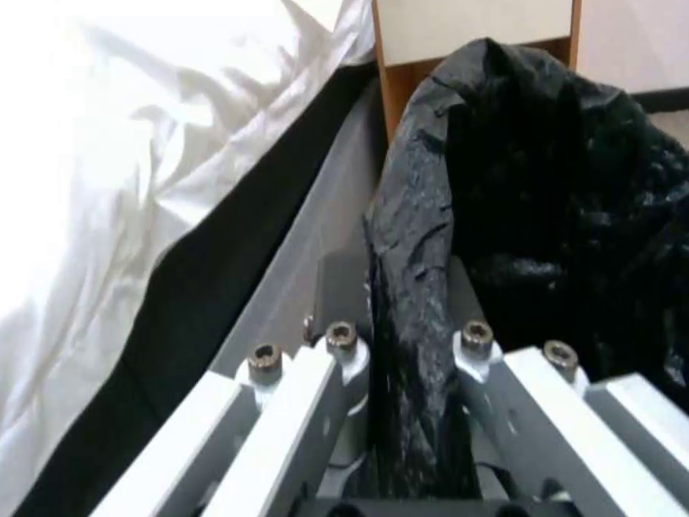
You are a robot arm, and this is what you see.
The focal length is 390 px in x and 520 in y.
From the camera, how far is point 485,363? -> about 9.0 cm
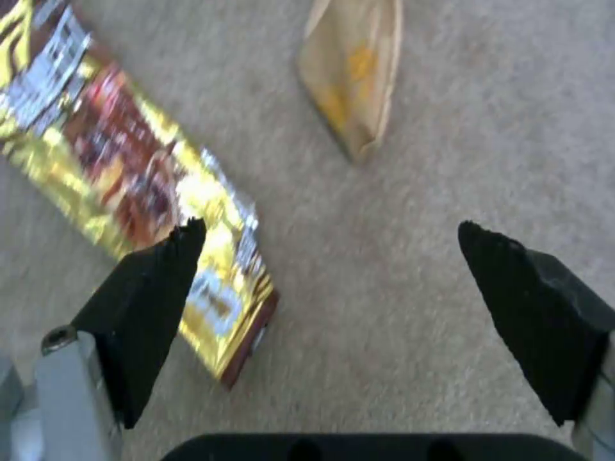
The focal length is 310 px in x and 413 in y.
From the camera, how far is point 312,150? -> about 22.3 cm
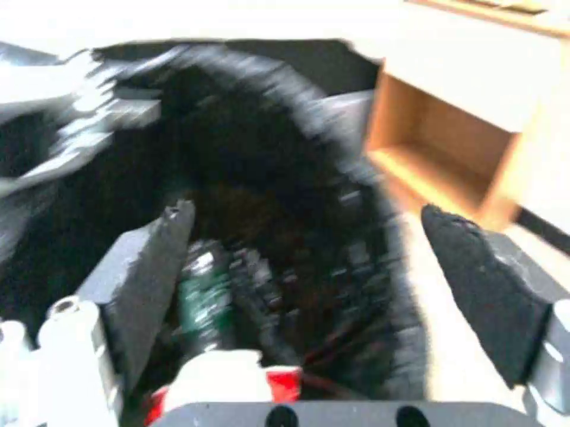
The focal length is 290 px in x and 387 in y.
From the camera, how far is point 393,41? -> about 80.8 cm
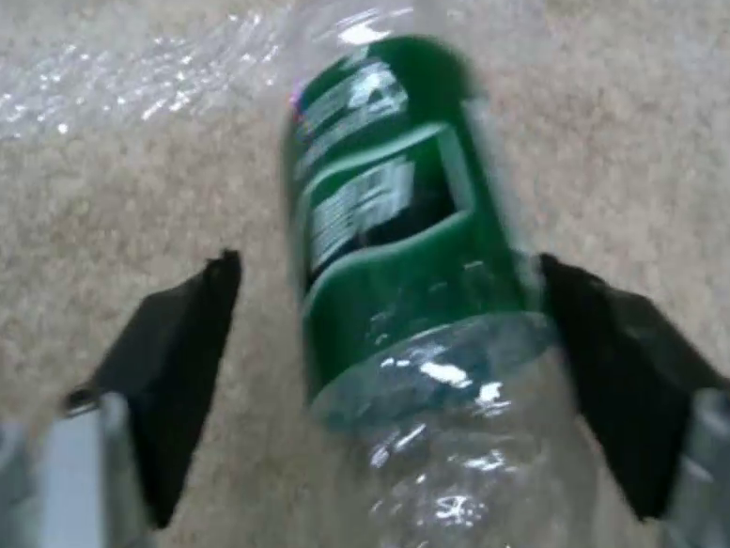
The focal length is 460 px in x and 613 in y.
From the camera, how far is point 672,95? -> about 18.1 cm
